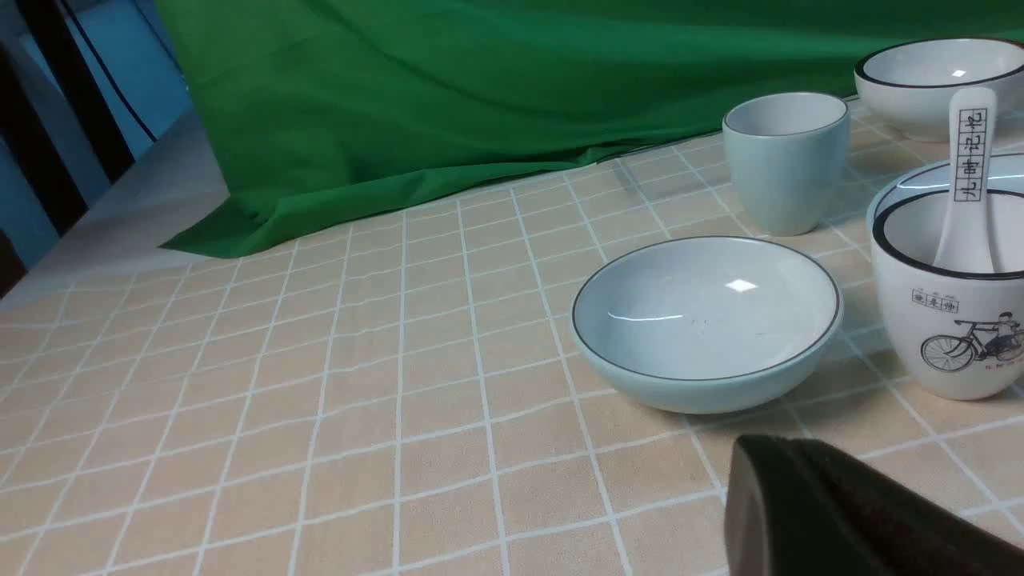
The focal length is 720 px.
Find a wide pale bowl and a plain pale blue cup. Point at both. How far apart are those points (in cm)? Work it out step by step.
Wide pale bowl: at (704, 320), depth ≈ 40.1 cm
Plain pale blue cup: at (786, 161), depth ≈ 42.6 cm
Gap in the image plane ≈ 10.8 cm
Depth gap = 42.6 − 40.1 = 2.5 cm
Total distance = √(gap in the image plane² + depth gap²) = √(10.8² + 2.5²) = 11.1 cm
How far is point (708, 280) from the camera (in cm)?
40.0
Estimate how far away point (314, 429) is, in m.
0.401
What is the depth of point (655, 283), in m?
0.399
